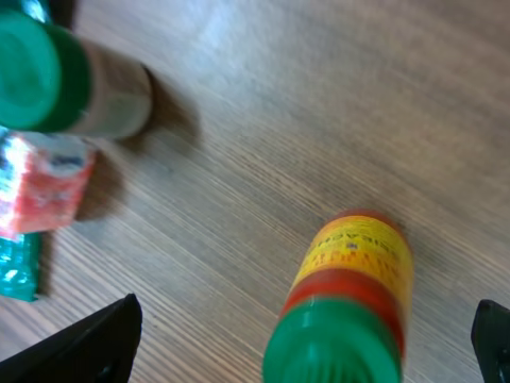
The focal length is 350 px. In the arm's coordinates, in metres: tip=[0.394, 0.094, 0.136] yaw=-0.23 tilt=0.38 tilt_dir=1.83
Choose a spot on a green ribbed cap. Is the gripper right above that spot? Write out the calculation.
Green ribbed cap: pixel (35, 86)
Where the gripper would land: (348, 220)
Error right in the image ≈ -0.174 m
Error up in the image ≈ 0.084 m
Image right, in the arm's axes = (cos(yaw), sin(yaw)) = (cos(-0.23), sin(-0.23)) = (0.974, -0.228)
Image up, in the arm's axes = (-sin(yaw), cos(yaw)) = (0.228, 0.974)
Move = error right × image right + error up × image up = -0.174 × (0.974, -0.228) + 0.084 × (0.228, 0.974) = (-0.150, 0.121) m
New position = tip + move = (0.394, 0.094) + (-0.150, 0.121) = (0.244, 0.215) m
Distance to move = √((-0.150)² + 0.121²) = 0.193 m
Lined up (within 0.02 m)? 0.193 ≥ 0.02, so no
